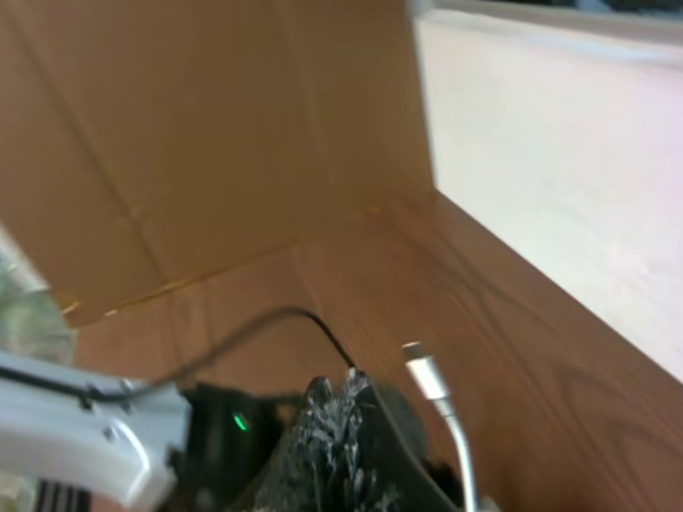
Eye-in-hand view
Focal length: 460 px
Question: Along the viewing direction, how far away is point (322, 424)? A rough figure will do. Write numbers in words.
Answer: seventy-six millimetres

Question: Distance, point (322, 424) to point (545, 457)? A rough figure will do. Write numbers in words.
Answer: five hundred forty-one millimetres

Question: Is point (302, 27) at less than 1000 millimetres from the camera? Yes or no?
Answer: yes

